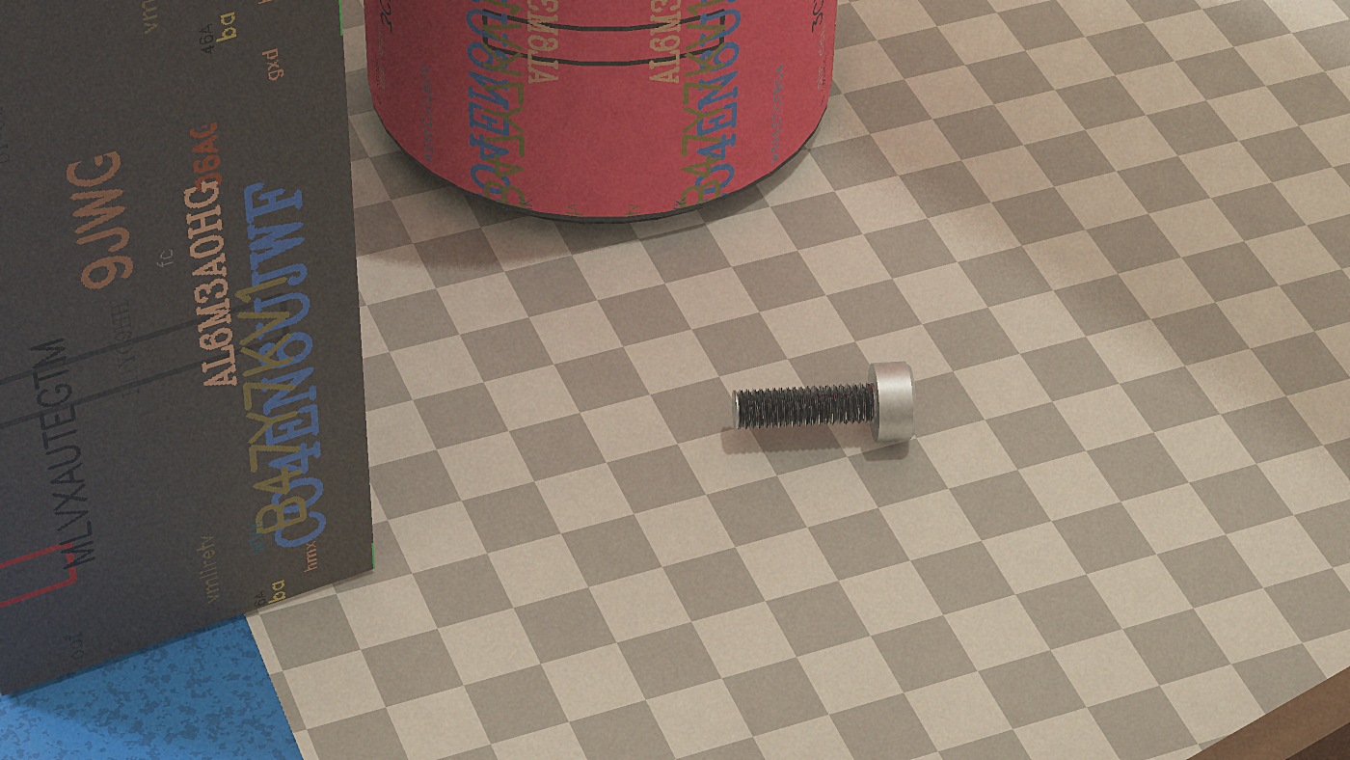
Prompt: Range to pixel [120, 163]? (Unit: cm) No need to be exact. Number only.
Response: 39

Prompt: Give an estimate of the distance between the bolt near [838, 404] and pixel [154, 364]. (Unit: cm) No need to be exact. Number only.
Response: 11

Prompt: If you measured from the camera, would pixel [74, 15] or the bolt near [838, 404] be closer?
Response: pixel [74, 15]

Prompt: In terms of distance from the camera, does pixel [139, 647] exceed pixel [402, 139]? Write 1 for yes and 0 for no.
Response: 0

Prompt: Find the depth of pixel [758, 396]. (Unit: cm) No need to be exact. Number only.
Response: 48

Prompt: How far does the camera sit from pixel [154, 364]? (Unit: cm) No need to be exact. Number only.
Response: 42

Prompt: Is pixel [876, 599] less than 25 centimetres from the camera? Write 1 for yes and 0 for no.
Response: 0

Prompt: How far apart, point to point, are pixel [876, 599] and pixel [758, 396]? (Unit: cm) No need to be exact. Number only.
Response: 4

